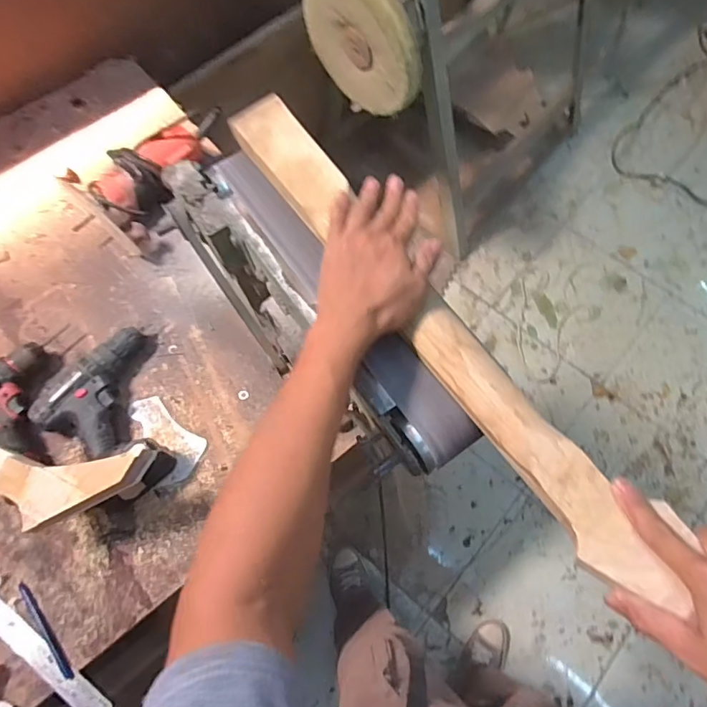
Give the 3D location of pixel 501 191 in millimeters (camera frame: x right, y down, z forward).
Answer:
(494, -529, 1672)

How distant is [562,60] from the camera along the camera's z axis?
2.094 m

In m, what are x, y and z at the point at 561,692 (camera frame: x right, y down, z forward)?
(0.492, 0.800, 1.141)

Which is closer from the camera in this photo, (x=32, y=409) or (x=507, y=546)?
(x=32, y=409)

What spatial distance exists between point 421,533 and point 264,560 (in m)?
1.096

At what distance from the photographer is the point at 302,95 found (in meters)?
1.390

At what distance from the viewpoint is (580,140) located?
5.821 ft

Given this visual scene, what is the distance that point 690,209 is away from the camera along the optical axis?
156.0 cm

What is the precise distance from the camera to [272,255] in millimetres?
531

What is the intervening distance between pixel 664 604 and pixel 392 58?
0.916 metres

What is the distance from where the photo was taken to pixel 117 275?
2.812 ft

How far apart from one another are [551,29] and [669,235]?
1066mm

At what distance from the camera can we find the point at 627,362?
1.449m

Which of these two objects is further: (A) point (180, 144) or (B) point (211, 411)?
(A) point (180, 144)

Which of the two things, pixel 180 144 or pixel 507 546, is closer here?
pixel 180 144

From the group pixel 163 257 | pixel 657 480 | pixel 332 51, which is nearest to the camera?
pixel 163 257

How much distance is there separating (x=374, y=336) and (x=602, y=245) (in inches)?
56.88

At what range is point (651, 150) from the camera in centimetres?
175.7

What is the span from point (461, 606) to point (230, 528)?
110.7 centimetres

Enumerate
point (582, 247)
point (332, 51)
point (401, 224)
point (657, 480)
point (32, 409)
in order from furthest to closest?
point (582, 247) → point (657, 480) → point (332, 51) → point (32, 409) → point (401, 224)

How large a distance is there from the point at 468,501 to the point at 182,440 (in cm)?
85.5

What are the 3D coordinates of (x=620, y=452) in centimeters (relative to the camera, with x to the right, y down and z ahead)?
(74.3, 27.6, 135.2)

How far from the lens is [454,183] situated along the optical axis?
1360 millimetres
